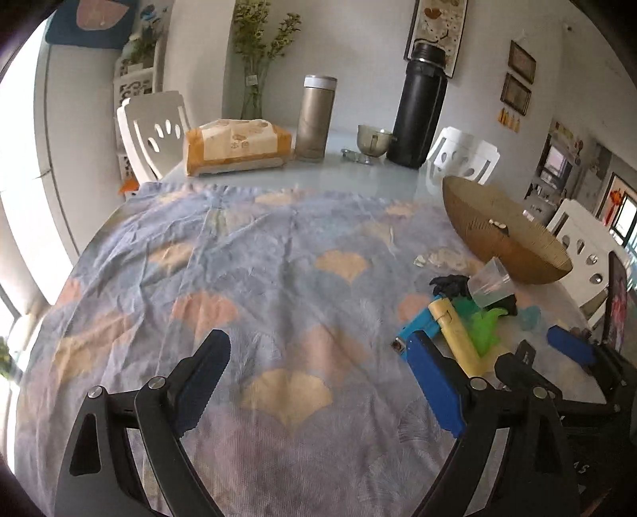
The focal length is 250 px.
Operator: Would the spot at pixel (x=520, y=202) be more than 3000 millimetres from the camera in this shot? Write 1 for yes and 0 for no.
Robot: 0
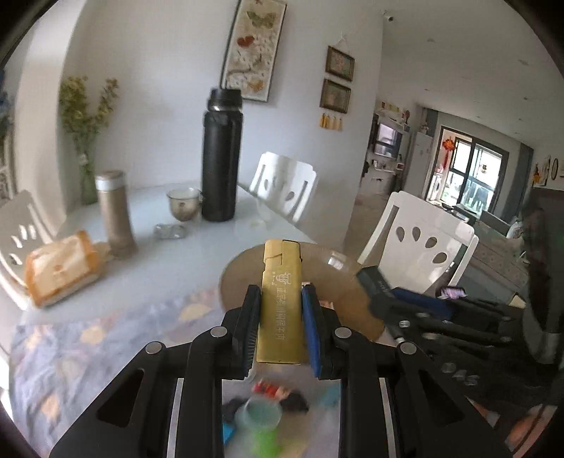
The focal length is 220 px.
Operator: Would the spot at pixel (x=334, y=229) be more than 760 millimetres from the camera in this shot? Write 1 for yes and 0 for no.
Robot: 1
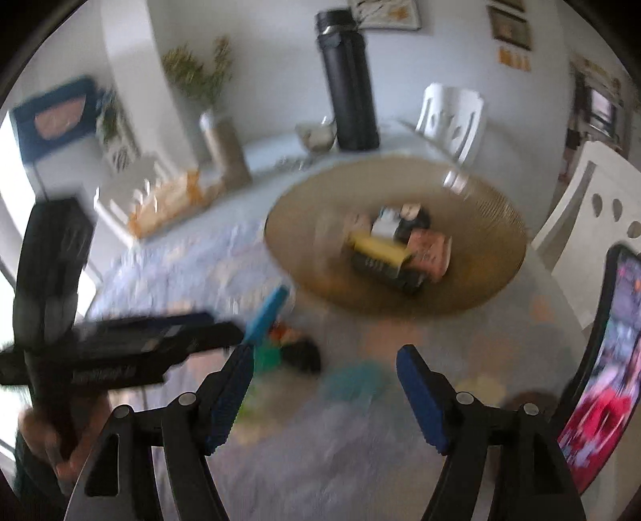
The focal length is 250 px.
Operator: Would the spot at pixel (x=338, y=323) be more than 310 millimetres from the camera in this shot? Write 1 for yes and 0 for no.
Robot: 0
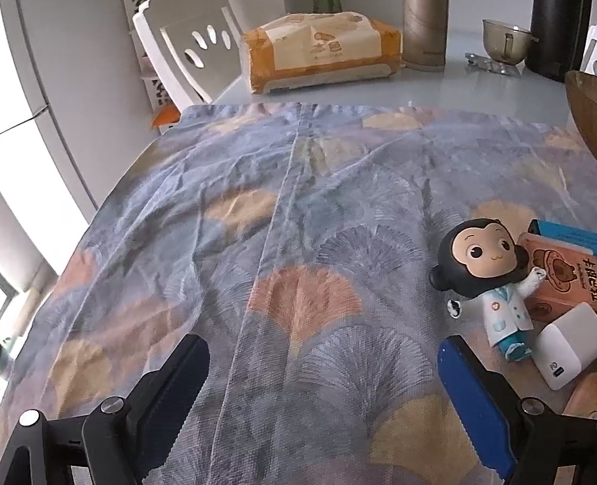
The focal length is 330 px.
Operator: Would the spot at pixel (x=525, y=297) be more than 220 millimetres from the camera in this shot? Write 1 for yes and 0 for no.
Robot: 0
